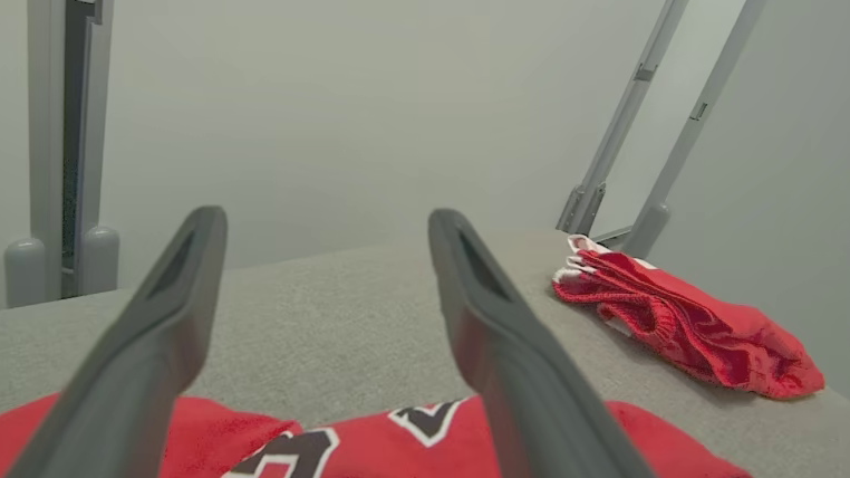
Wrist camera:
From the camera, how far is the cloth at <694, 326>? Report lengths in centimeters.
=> roughly 39.6 centimeters
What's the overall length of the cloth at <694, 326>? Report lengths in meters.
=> roughly 0.220 meters
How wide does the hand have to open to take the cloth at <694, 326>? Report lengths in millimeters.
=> roughly 59 millimeters
